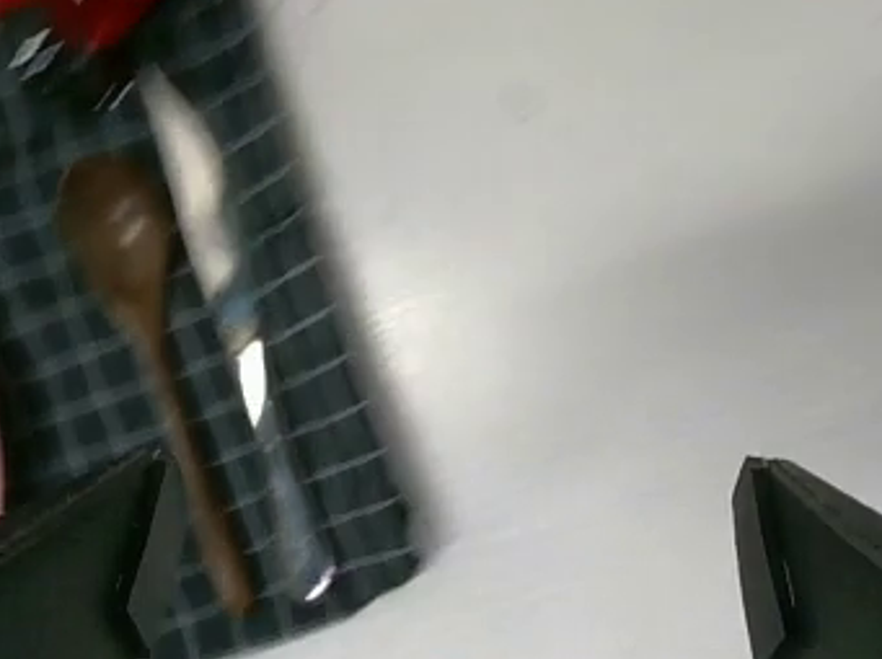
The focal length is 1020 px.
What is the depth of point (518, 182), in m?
0.332
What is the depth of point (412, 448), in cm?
34.4
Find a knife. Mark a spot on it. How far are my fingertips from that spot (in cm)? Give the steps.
Where the fingertips would meet: at (453, 482), depth ≈ 14.9 cm
Knife: at (296, 564), depth ≈ 34.0 cm
Forward = object depth − fingertip depth = 34.0 − 14.9 = 19.1 cm
Right of the fingertips ≈ -6.0 cm
Down from the fingertips ≈ 5.2 cm
Total distance = √(forward² + right² + down²) = √(19.1² + (-6.0)² + 5.2²) = 20.7 cm
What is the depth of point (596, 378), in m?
0.336
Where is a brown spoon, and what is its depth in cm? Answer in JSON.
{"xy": [117, 223], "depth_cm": 33.4}
